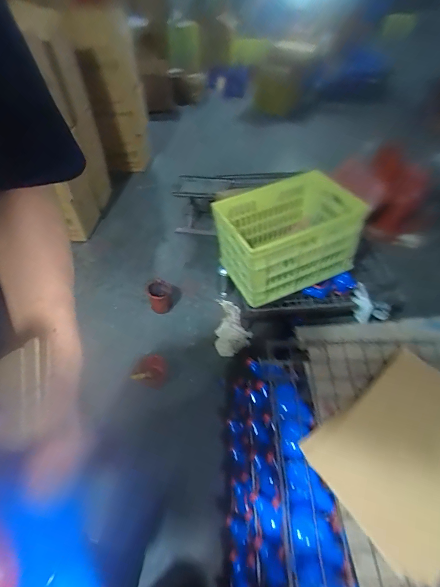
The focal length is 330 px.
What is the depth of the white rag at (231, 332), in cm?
146.6
